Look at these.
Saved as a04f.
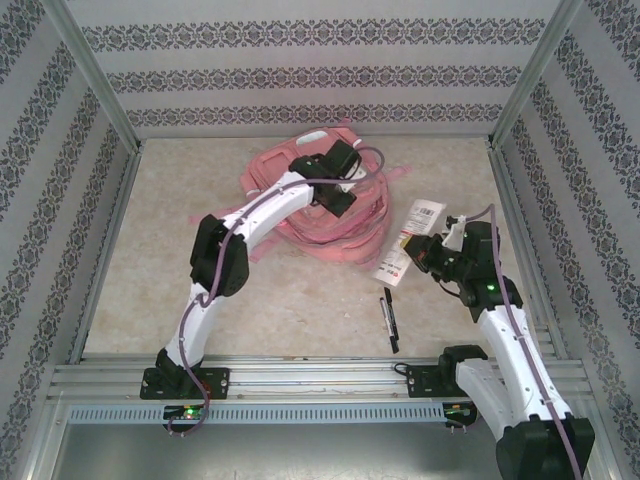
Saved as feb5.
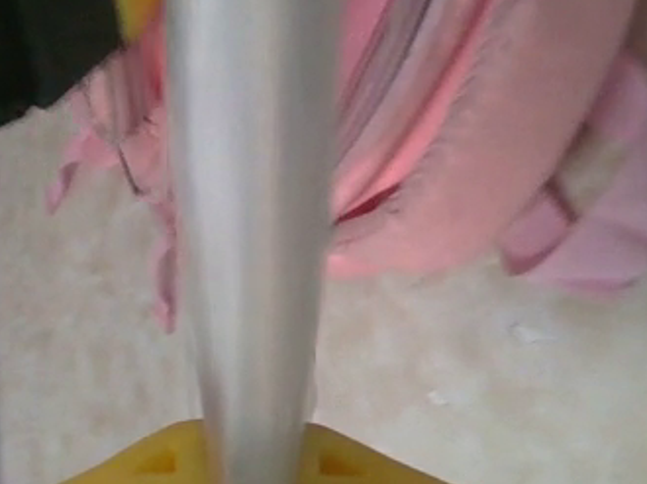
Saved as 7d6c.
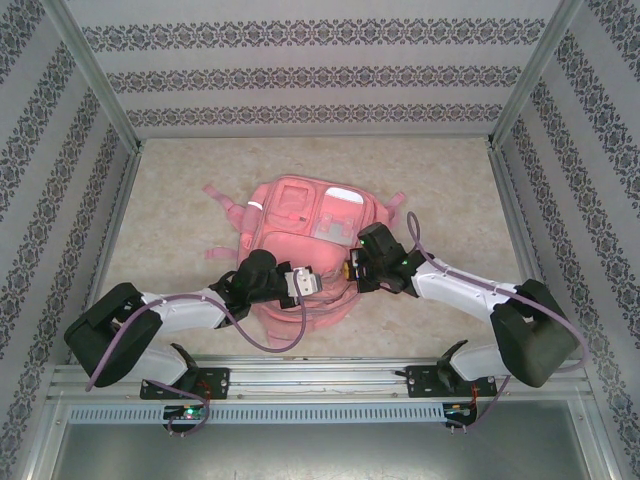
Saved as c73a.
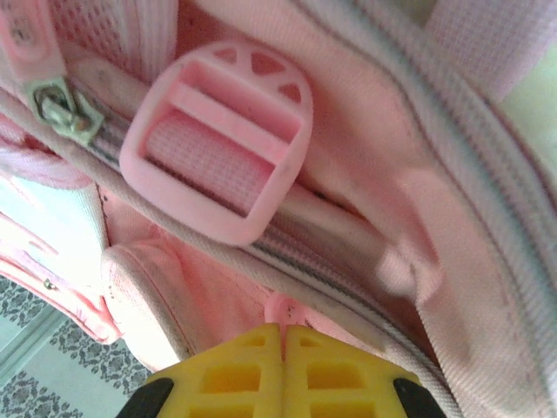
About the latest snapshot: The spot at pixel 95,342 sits 74.5 centimeters from the camera.
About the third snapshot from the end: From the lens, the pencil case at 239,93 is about 7.5 centimeters away.
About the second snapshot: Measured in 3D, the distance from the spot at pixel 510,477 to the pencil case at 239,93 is 24.6 centimeters.
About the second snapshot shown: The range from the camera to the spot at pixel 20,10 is 21.9 centimeters.
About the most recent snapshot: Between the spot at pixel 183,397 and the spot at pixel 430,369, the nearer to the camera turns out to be the spot at pixel 183,397.
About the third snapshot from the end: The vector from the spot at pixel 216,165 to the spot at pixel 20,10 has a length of 17.4 centimeters.
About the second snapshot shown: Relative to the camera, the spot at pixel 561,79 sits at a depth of 22.1 centimeters.
